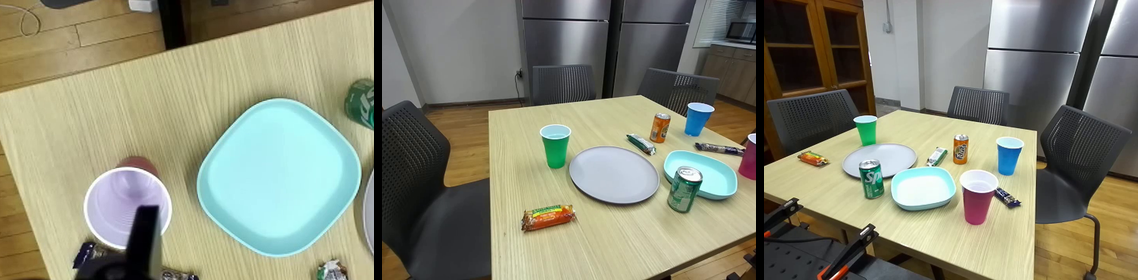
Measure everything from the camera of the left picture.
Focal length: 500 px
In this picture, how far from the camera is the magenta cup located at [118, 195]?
63.8 cm

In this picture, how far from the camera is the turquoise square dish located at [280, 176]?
65.1 cm

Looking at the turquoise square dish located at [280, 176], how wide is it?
18.7 cm

